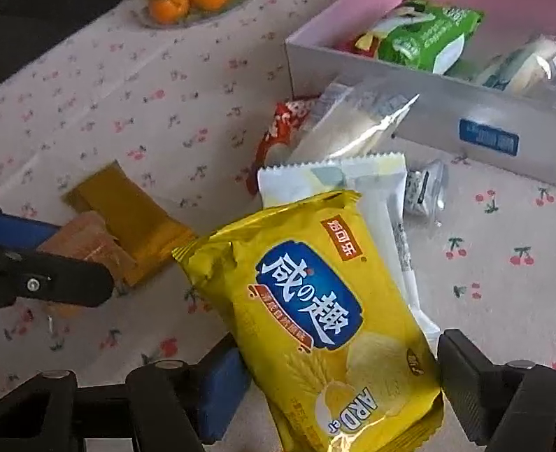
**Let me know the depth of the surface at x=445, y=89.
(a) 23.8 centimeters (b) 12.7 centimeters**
a

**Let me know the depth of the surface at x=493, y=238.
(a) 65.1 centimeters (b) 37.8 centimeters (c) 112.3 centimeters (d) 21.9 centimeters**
d

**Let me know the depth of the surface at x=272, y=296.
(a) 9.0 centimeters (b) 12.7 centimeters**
b

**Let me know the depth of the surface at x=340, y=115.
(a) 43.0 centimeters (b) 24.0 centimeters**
b

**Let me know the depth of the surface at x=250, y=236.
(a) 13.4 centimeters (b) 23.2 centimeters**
a

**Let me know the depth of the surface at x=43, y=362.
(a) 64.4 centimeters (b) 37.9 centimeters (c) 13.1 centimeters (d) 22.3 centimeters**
d

